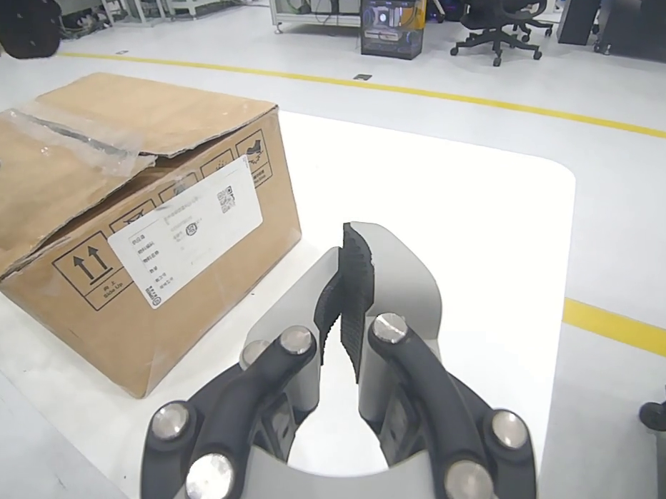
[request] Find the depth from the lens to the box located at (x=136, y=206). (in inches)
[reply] about 9.0 inches
